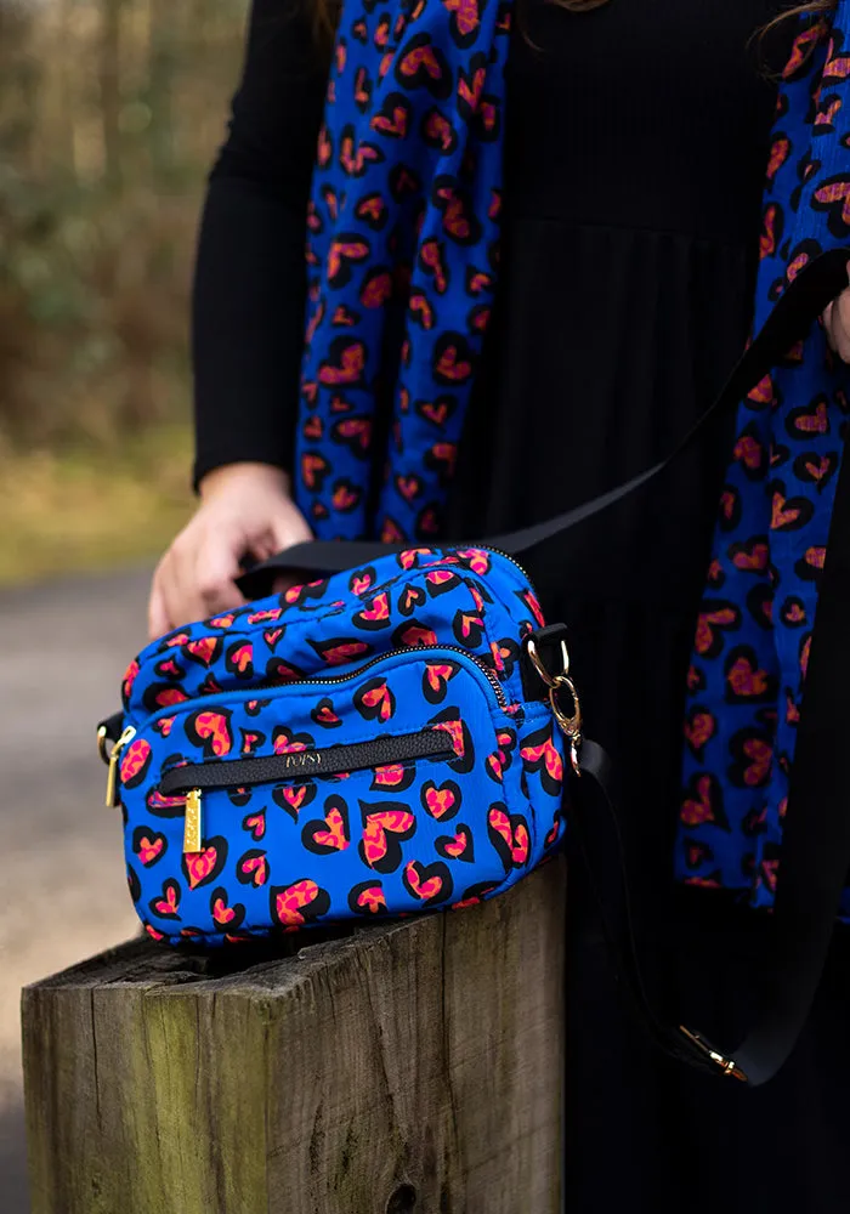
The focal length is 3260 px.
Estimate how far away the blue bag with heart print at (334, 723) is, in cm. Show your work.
Opposite edges: (120, 808), (573, 702)
Real size ≈ 20.2 cm
Apparent size = √((573 − 120)² + (808 − 702)²) = 465 px
Depth = focal length × real size ÷ apparent size = 3260 × 20.2 ÷ 465 = 141.6 cm
